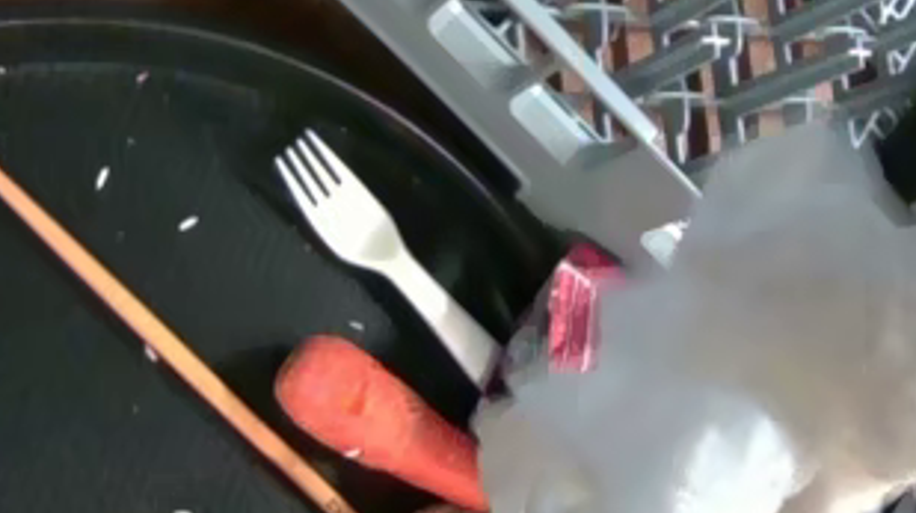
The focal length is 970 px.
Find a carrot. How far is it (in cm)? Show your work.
Position in the image: (351, 404)
Endpoints: (365, 464), (416, 396)
Size in pixels = sqrt((416 - 365)^2 + (464 - 396)^2) = 85 px
Actual size: about 2.9 cm
Distance = focal length * actual size / size in pixels = 970 * 2.9 / 85 = 33.1 cm
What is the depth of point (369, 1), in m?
0.335
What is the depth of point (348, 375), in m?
0.326
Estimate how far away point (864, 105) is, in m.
0.494
